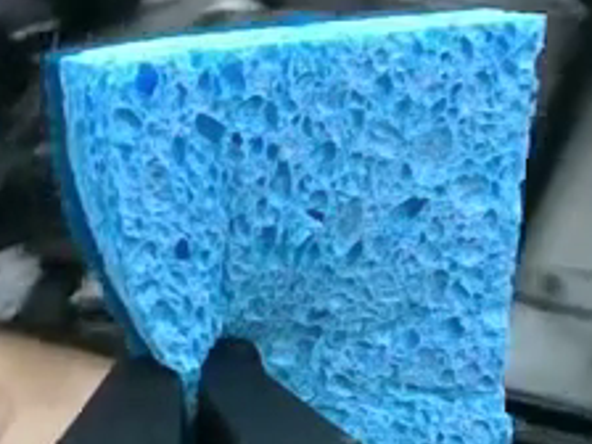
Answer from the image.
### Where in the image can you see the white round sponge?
This image doesn't seem to have a white round sponge in it.

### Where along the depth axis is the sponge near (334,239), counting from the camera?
It's roughly 10.8cm from the lens.

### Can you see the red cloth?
Nope.

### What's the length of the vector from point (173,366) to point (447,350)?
About 4.1cm apart.

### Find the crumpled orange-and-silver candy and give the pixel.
I can't spot any crumpled orange-and-silver candy.

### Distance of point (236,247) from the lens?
Depth: 10.1cm.

